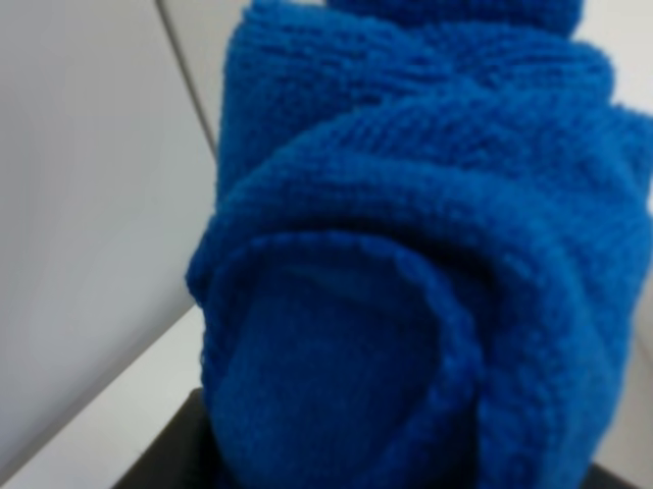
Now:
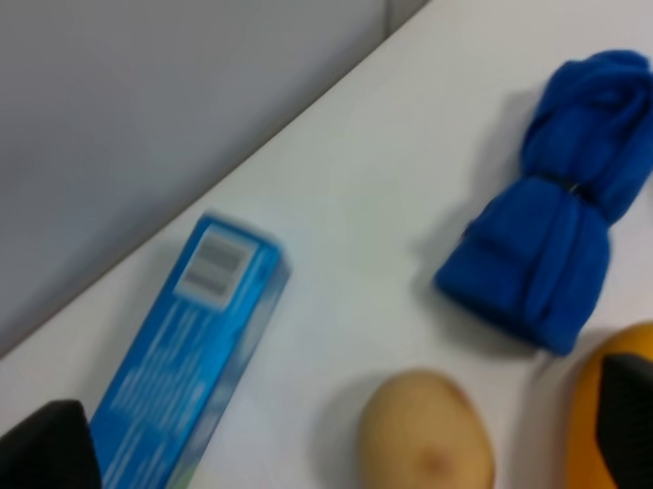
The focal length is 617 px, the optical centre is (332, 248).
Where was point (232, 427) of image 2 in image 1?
out of view
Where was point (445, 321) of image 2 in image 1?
out of view
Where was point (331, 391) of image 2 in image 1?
out of view
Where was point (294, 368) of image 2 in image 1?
out of view
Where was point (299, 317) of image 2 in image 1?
out of view
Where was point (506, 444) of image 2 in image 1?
out of view
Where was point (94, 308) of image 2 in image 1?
out of view
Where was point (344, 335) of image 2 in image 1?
out of view
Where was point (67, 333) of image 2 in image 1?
out of view
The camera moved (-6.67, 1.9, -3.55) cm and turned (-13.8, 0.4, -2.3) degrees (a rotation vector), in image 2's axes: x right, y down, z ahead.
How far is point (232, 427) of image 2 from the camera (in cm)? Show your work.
Match in image 1: out of view, so can't triangulate
Depth ~ 33.9 cm
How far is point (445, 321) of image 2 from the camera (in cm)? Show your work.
Match in image 1: out of view, so can't triangulate
Depth ~ 35.6 cm
